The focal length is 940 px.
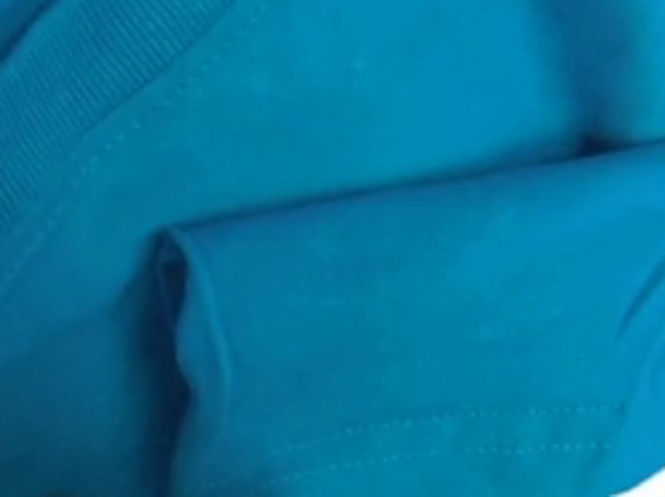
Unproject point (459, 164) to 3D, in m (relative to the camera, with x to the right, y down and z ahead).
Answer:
(0.020, -0.013, 0.156)

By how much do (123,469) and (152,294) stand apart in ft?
0.096

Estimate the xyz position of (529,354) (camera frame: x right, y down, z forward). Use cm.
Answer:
(3.3, 1.8, 16.2)

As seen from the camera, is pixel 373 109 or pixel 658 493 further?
pixel 658 493

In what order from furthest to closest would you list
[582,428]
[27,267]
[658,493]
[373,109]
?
[658,493] > [582,428] > [373,109] > [27,267]

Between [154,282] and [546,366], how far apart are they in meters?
0.070

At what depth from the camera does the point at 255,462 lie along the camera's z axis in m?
0.145

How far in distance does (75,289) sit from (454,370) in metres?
0.064

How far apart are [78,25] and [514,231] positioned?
2.85 inches

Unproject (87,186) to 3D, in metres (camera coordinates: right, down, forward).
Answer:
(-0.034, -0.009, 0.128)

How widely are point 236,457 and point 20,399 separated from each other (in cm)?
3.4

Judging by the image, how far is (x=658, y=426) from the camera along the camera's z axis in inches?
7.14

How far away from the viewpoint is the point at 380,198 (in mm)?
147

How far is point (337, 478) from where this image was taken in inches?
5.98

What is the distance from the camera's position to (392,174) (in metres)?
0.151

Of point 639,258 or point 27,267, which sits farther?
point 639,258

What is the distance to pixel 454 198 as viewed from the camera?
149 millimetres

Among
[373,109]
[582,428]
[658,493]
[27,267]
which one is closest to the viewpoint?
[27,267]

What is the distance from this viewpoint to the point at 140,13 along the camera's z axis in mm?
125

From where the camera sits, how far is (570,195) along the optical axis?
6.05 inches

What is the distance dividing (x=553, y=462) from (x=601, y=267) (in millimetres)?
36

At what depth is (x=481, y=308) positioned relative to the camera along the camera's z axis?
153 mm
